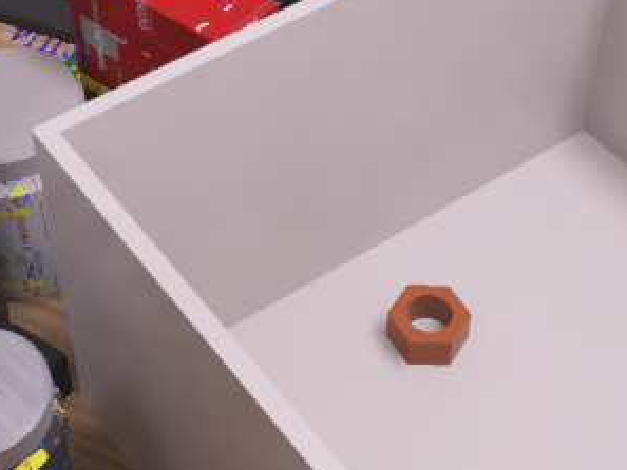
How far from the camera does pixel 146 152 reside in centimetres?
55.9

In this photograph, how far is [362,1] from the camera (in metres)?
0.581

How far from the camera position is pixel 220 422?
48.9 cm

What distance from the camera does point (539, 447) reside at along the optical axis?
635 mm

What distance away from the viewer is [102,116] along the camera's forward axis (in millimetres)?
531

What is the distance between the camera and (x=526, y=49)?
2.223ft

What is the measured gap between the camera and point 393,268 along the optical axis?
0.698m
